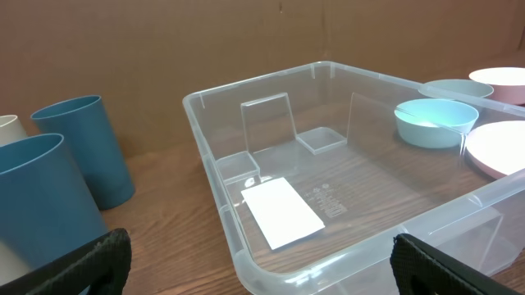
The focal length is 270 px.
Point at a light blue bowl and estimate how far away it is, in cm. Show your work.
Pixel: (435, 120)
Edge pixels: (396, 123), (474, 123)
Size in the image = 474 - 396 = 78 px
Actual size ≈ 9.5 cm
Depth = focal length × actual size / size in the image = 270 × 9.5 / 78 = 32.9 cm
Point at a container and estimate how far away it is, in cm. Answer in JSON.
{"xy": [296, 124], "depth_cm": 51.2}
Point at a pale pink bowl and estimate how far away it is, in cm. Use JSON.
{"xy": [504, 78], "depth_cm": 55.9}
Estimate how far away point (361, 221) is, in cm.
31.7
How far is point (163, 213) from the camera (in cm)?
39.5
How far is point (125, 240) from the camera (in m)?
0.092
